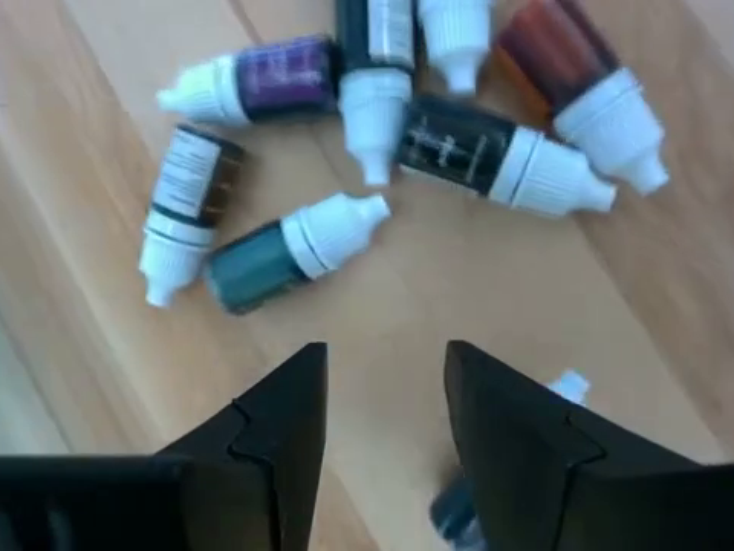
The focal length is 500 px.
**Check whether the little bottles at (386,106) sits less than 3 centimeters away from the jaw tips.
[A] Yes [B] No**
B

